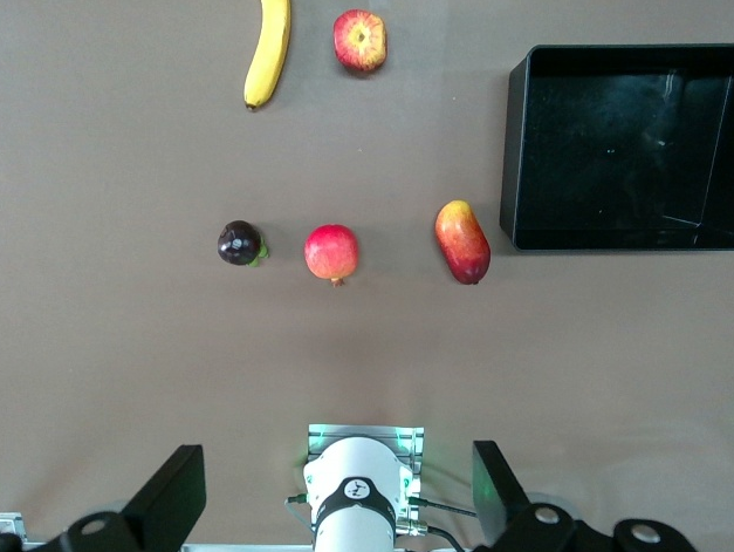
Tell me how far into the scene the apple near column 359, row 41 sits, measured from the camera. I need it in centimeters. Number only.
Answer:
54.9
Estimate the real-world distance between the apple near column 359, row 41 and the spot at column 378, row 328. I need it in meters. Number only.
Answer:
0.404
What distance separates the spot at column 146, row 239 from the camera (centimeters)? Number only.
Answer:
67.8
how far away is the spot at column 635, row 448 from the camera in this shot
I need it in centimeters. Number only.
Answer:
77.7
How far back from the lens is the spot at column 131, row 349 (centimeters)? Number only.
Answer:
73.1
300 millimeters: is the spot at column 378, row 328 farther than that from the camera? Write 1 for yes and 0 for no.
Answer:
1
